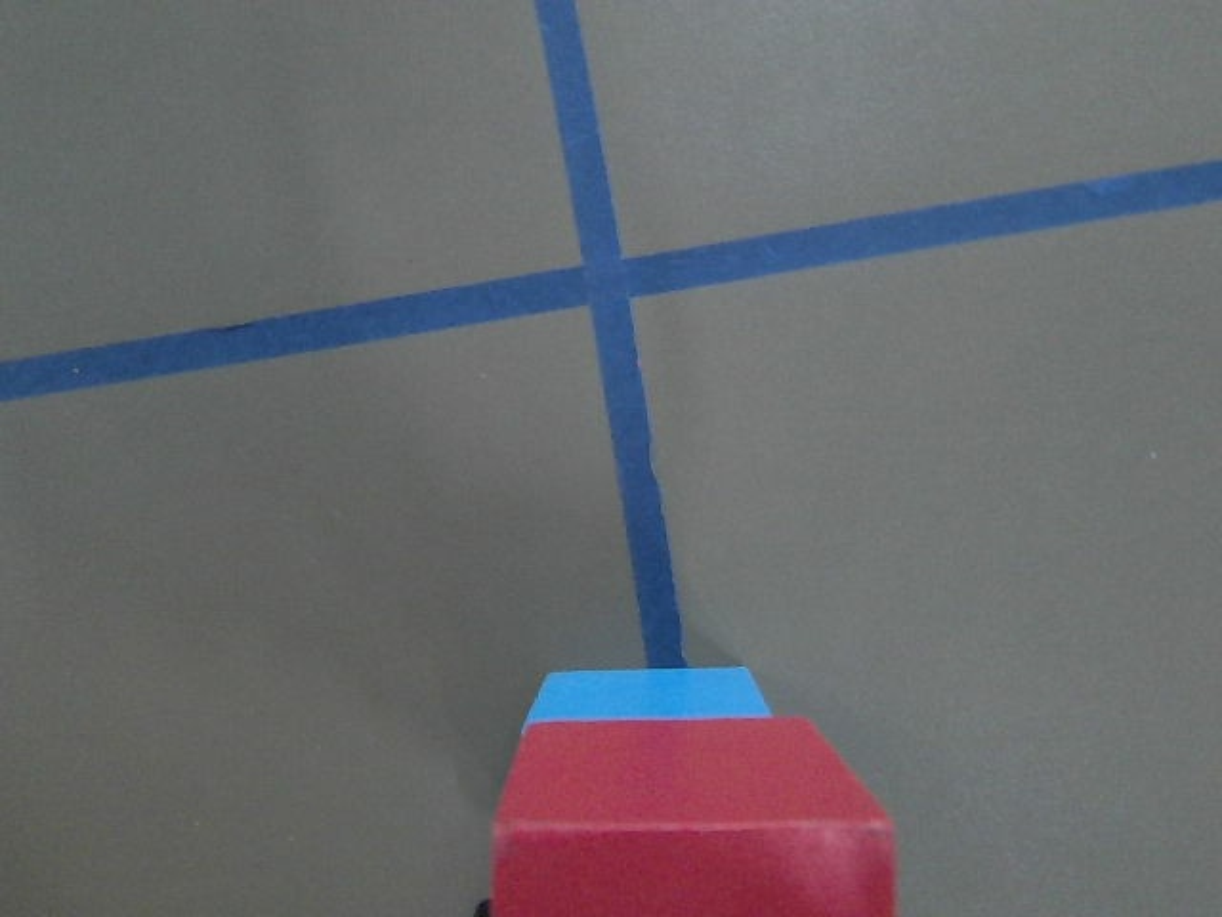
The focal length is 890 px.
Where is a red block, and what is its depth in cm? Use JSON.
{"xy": [659, 816], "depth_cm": 12.4}
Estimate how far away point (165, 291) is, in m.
0.23
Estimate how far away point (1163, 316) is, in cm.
21.9
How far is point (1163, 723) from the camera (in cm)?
21.8
